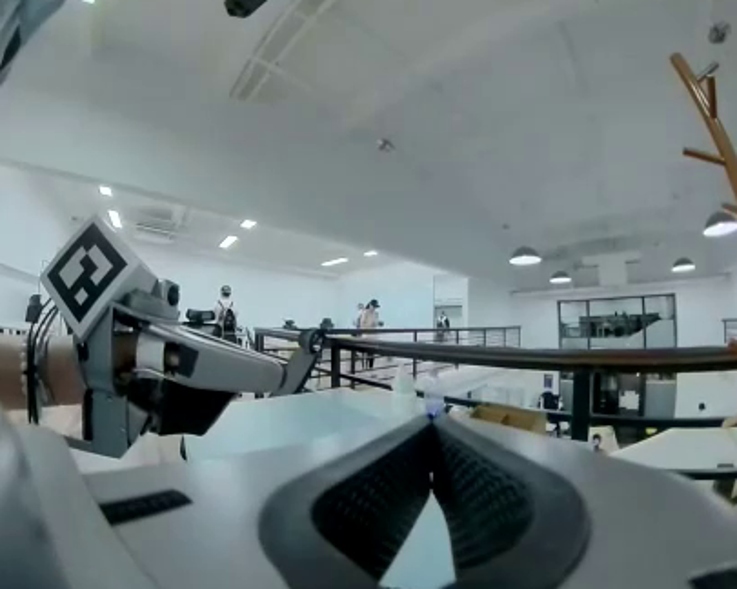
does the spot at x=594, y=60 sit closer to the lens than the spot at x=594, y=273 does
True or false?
True.
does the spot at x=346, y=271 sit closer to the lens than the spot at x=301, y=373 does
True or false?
False.
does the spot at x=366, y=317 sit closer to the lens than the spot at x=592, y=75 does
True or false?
False.
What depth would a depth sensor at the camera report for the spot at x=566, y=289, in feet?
18.0
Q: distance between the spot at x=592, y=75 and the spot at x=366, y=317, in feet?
16.9
